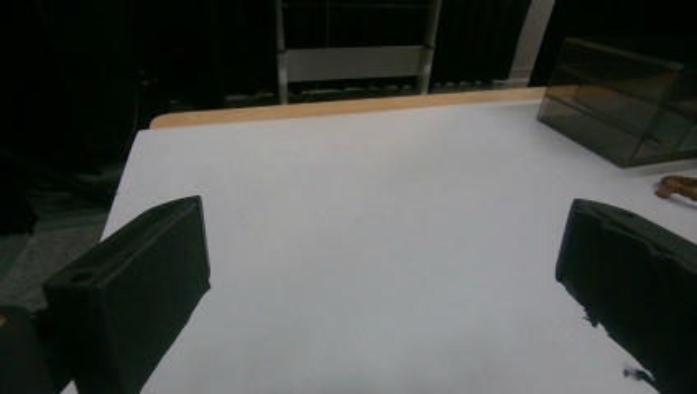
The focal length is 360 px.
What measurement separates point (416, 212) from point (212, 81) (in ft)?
4.97

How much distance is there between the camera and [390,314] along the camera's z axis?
0.21m

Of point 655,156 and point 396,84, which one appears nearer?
point 655,156

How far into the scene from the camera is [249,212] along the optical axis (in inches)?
11.22

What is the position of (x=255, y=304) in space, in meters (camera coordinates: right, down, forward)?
(-0.056, 0.064, 0.213)

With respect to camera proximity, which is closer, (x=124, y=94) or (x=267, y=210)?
(x=267, y=210)

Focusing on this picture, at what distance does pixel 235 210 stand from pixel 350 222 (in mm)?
93

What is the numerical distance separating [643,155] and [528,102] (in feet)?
0.62

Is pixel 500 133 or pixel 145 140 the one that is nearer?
pixel 145 140

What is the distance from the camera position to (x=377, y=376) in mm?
180

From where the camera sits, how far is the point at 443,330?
0.20 metres

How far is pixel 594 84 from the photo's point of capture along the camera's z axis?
389 mm

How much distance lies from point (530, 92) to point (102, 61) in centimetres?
124.2

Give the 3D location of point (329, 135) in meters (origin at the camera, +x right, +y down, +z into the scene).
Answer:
(-0.022, -0.070, 0.404)

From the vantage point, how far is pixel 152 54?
1.78 m

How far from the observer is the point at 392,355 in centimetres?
19.0

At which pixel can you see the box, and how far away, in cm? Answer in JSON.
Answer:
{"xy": [625, 105], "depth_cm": 36.0}

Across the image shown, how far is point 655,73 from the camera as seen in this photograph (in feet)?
1.09
